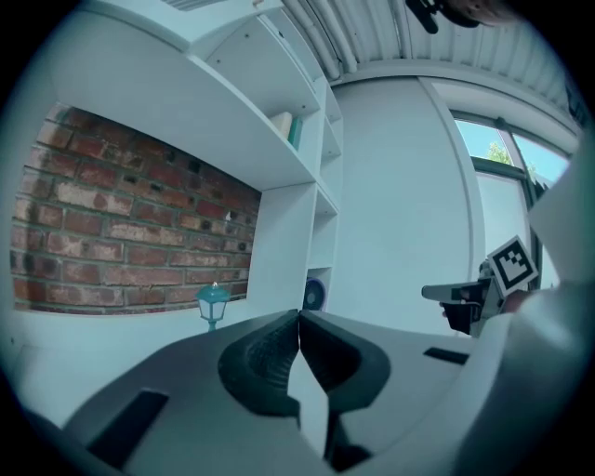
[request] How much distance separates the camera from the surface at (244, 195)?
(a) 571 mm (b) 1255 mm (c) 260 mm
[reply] (a)
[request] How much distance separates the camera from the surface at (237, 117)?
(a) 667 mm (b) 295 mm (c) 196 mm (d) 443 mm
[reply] (c)
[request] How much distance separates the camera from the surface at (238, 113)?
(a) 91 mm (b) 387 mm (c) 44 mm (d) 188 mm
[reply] (d)
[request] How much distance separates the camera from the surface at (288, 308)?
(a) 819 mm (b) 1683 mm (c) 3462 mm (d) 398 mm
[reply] (d)
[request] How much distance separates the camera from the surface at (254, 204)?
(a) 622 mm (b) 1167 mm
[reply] (a)
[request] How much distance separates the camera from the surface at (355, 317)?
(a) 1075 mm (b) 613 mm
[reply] (b)
